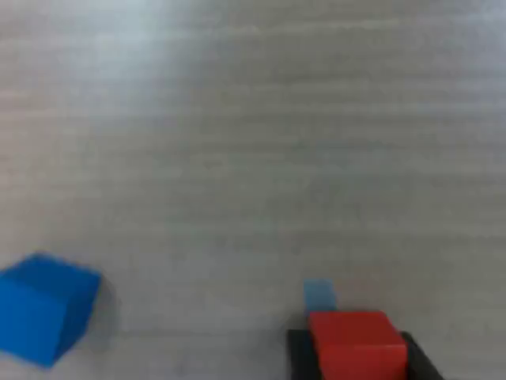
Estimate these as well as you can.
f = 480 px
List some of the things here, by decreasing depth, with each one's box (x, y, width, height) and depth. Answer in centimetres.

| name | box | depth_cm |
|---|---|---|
| light blue square | [304, 279, 33, 34] | 16.9 |
| blue cube | [0, 253, 101, 114] | 14.9 |

